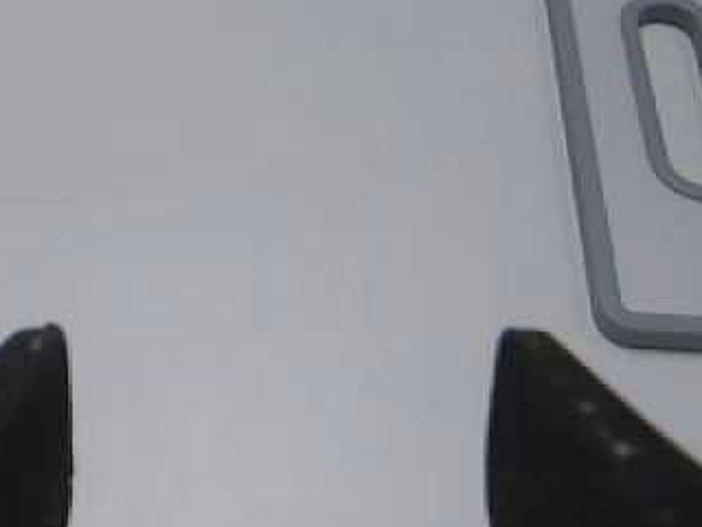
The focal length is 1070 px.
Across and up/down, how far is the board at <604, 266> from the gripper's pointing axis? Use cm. right by 12.1, down by 11.2
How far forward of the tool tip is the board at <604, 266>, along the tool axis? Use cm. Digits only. 24.5
